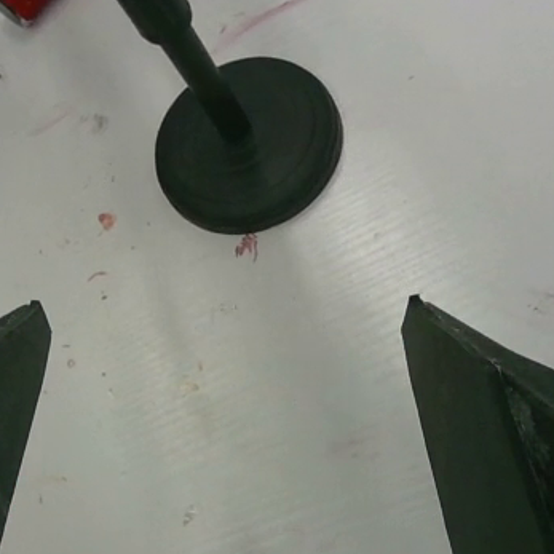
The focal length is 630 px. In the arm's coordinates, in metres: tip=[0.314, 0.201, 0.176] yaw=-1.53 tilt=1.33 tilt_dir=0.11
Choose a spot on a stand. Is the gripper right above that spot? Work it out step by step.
Stand: at (249, 146)
Going straight down, the gripper lands at: (336, 423)
Error right in the image ≈ -0.035 m
Error up in the image ≈ 0.148 m
Image right, in the arm's axes = (cos(yaw), sin(yaw)) = (cos(-1.53), sin(-1.53)) = (0.041, -0.999)
Image up, in the arm's axes = (-sin(yaw), cos(yaw)) = (0.999, 0.041)
Move = error right × image right + error up × image up = -0.035 × (0.041, -0.999) + 0.148 × (0.999, 0.041) = (0.146, 0.041) m
Goal = tip + move = (0.314, 0.201) + (0.146, 0.041) = (0.460, 0.242) m
Length of the move = √(0.146² + 0.041²) = 0.152 m
Lined up (within 0.02 m)? 0.152 ≥ 0.02, so no
